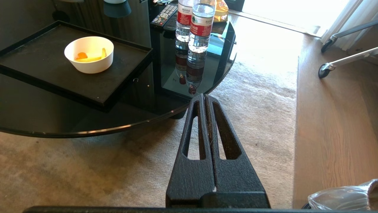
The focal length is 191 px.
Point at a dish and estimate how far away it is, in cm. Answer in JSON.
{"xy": [89, 54], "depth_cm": 53.9}
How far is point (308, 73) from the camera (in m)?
1.32
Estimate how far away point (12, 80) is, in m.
0.47
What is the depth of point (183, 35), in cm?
61.9
